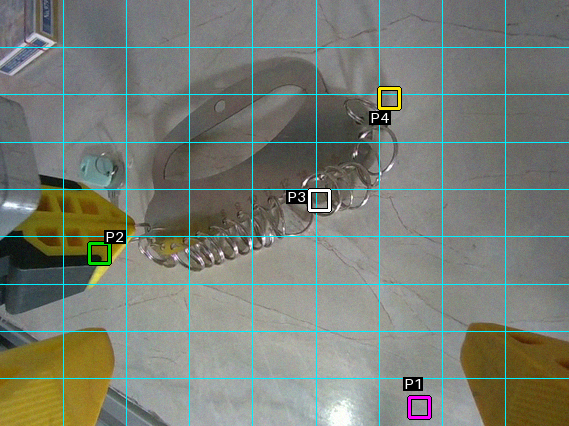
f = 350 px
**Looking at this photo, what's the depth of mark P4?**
166 millimeters.

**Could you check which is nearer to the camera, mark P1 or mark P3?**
Pretty sure it's mark P1.

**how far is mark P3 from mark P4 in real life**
Somewhere around 59 millimeters.

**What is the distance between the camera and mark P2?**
The depth is 174 millimeters.

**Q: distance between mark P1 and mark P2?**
I get 165 millimeters.

